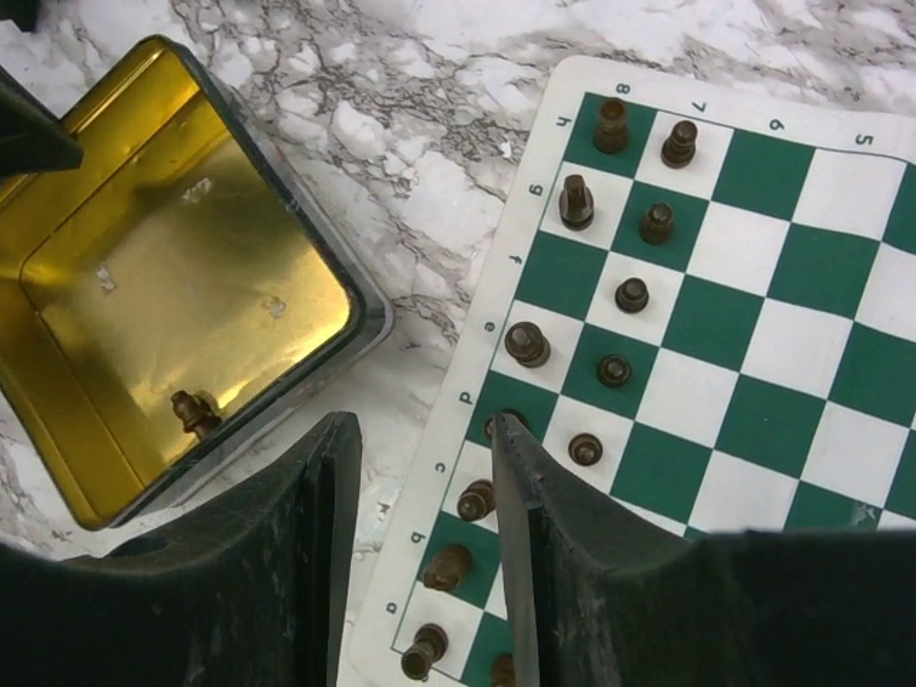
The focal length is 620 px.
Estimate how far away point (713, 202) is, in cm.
29.5
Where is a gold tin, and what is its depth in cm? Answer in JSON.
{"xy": [153, 275], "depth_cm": 34.4}
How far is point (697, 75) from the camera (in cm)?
30.4
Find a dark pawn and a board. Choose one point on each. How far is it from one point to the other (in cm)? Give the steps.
Dark pawn: at (680, 143), depth ≈ 28.0 cm
Board: at (832, 401), depth ≈ 27.5 cm
Offset across the image ≈ 13.4 cm
Depth offset = 28.0 - 27.5 = 0.5 cm
Total distance = sqrt(offset across the image^2 + depth offset^2) = sqrt(13.4^2 + 0.5^2) = 13.4 cm
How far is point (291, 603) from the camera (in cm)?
8.4
